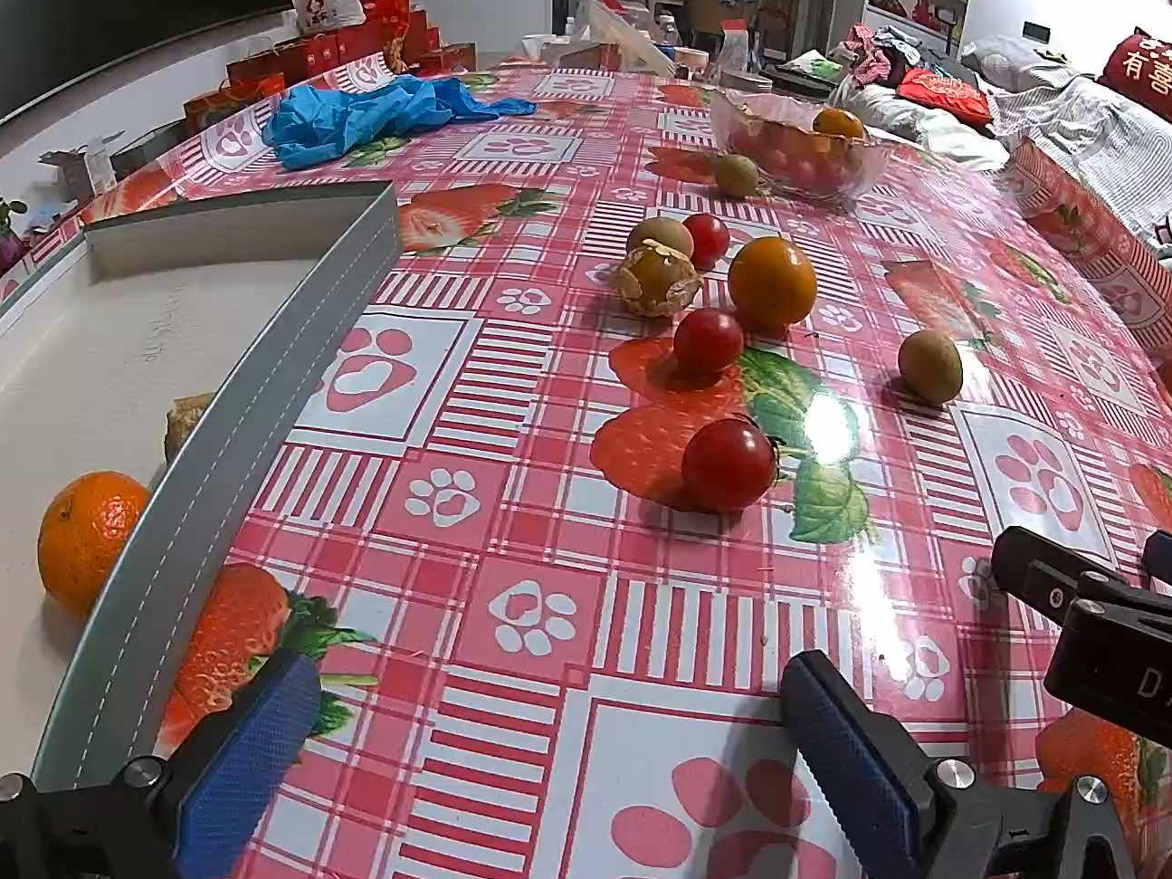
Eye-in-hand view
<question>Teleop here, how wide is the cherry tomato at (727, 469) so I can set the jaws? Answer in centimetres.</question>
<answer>2.4cm</answer>
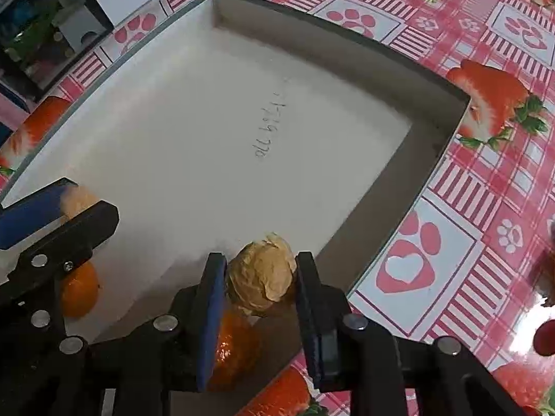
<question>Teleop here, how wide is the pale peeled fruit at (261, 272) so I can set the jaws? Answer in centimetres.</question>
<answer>2.9cm</answer>
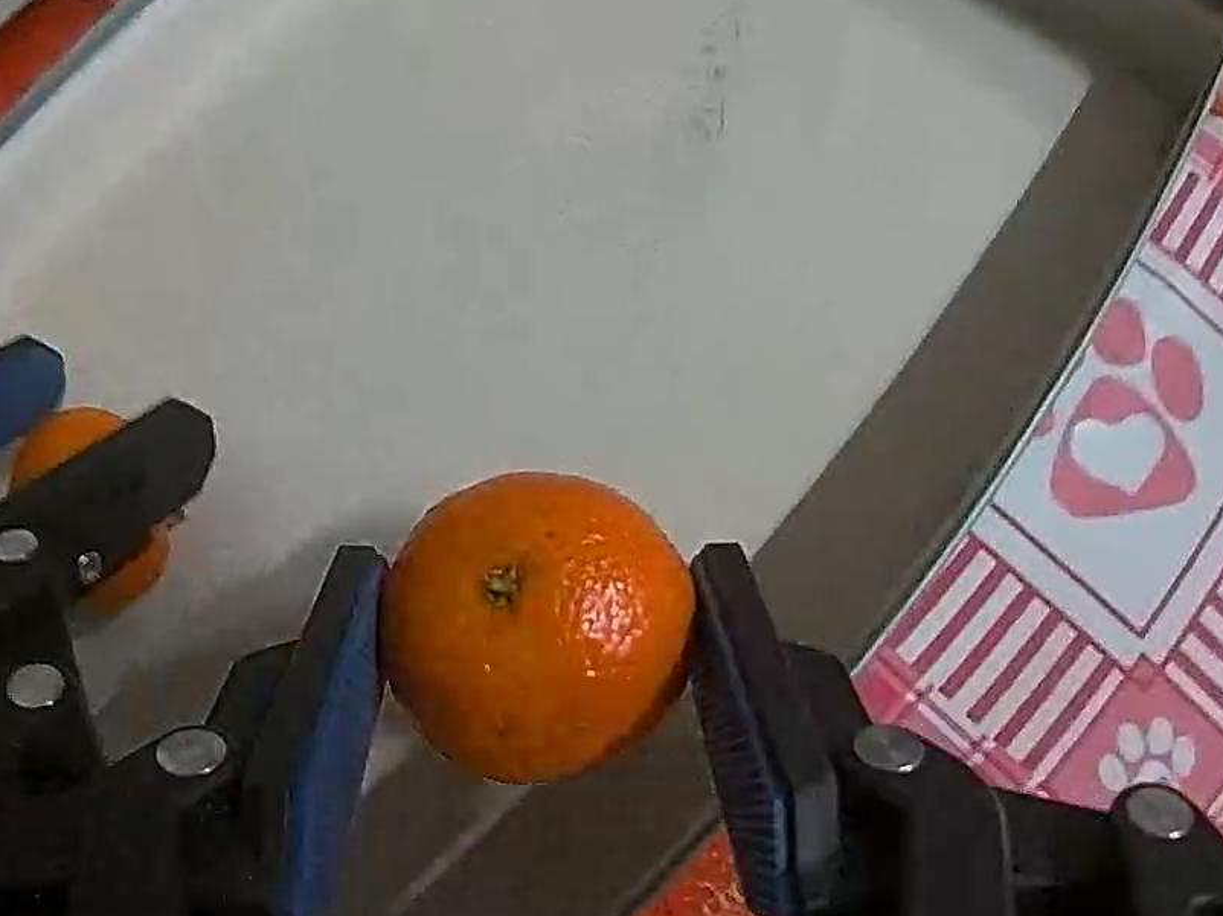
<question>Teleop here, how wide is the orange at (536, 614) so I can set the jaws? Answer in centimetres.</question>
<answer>3.6cm</answer>
